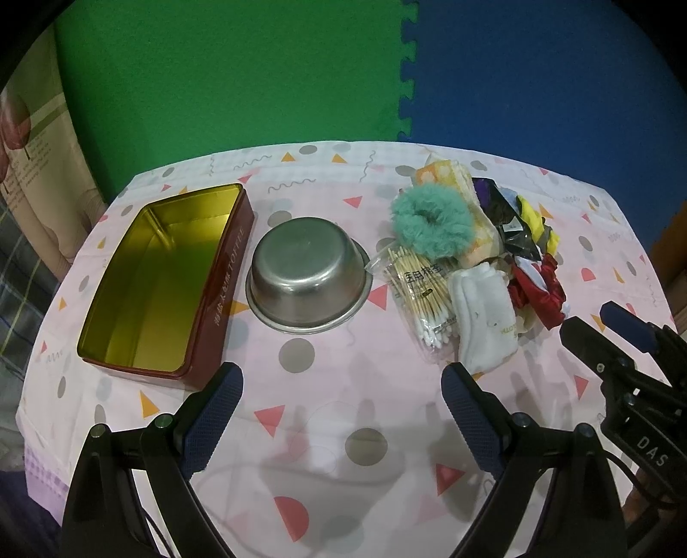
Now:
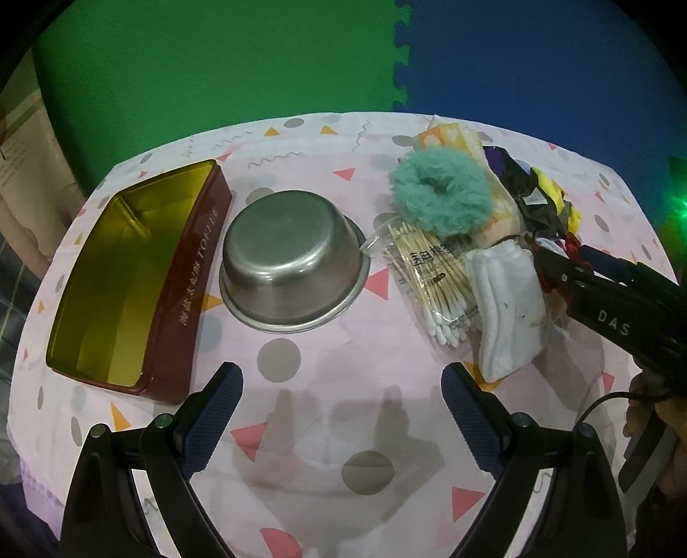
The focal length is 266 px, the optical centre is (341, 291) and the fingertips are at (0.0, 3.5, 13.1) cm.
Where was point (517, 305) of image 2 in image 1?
[488, 315]
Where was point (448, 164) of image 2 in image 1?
[438, 199]
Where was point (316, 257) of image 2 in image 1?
[329, 274]
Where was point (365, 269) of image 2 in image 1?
[368, 285]
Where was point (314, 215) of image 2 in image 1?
[328, 240]
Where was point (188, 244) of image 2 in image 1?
[221, 258]
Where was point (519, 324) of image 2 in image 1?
[491, 330]
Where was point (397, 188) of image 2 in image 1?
[396, 218]
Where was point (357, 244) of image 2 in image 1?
[362, 264]
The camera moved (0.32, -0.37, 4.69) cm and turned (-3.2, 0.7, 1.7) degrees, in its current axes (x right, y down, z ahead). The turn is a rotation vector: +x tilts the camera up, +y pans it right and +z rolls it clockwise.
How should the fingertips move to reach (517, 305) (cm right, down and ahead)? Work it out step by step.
Same point in image 1: (488, 315)
Lens distortion: too large to triangulate
Estimated depth ≈ 14.5 cm
Right of the camera ≈ 11.4 cm
Down from the camera ≈ 0.9 cm
From the fingertips = (right, down, depth) − fingertips = (11.4, 0.9, 14.5) − (0.0, 3.5, 13.1) = (11.4, -2.6, 1.4) cm
Between the fingers? no
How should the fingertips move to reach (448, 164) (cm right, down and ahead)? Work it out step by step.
Same point in image 1: (438, 199)
Lens distortion: too large to triangulate
Estimated depth ≈ 17.3 cm
Right of the camera ≈ 8.1 cm
Down from the camera ≈ -9.7 cm
From the fingertips = (right, down, depth) − fingertips = (8.1, -9.7, 17.3) − (0.0, 3.5, 13.1) = (8.1, -13.2, 4.2) cm
Between the fingers? no
